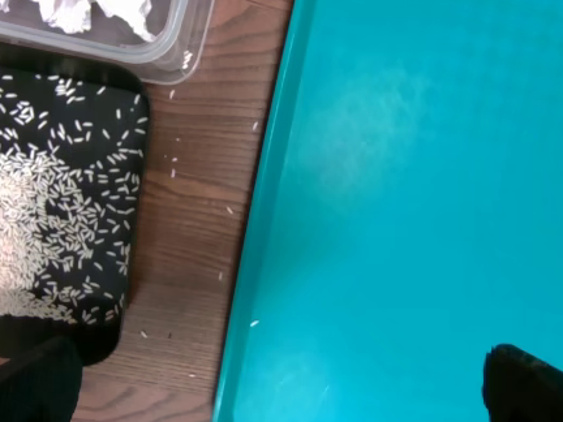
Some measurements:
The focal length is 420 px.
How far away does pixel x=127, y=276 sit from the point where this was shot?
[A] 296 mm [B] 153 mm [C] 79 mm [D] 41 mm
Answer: A
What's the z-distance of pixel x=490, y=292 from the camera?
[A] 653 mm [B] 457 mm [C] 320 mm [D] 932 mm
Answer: C
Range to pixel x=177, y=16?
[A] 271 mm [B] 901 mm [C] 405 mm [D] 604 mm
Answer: A
